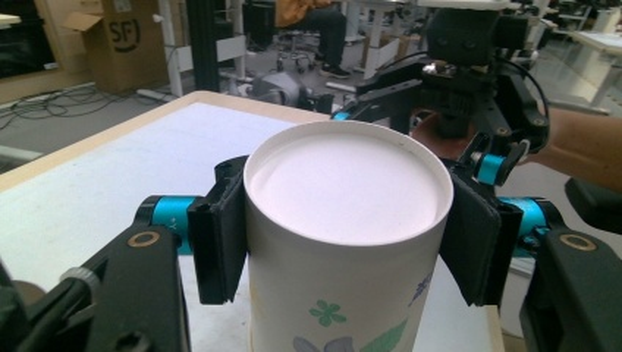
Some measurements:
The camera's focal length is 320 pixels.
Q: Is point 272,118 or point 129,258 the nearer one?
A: point 129,258
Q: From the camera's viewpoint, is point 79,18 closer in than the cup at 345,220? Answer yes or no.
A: no
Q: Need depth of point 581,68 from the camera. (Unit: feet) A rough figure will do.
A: about 11 ft
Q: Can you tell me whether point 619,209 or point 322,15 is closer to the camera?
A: point 619,209
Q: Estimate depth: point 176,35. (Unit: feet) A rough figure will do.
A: about 7 ft
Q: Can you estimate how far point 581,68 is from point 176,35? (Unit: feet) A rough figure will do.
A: about 13 ft
